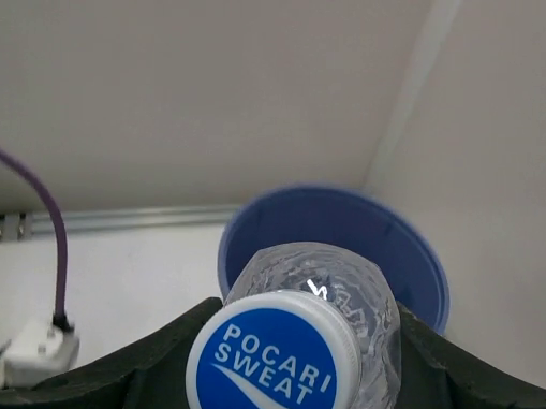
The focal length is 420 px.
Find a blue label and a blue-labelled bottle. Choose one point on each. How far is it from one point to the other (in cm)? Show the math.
Blue label: pixel (267, 381), depth ~ 7.9 cm
Blue-labelled bottle: pixel (293, 373), depth ~ 7.9 cm
Difference in the image plane ~ 0.5 cm
Depth difference = 7.9 - 7.9 = 0.0 cm
Straight-line distance = sqrt(difference in the image plane**2 + depth difference**2) = sqrt(0.5**2 + 0.0**2) = 0.5 cm
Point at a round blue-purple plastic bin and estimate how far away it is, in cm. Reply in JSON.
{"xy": [338, 217], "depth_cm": 52.8}
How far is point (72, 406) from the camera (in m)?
0.044
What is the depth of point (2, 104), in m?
0.585
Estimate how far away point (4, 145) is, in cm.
63.0
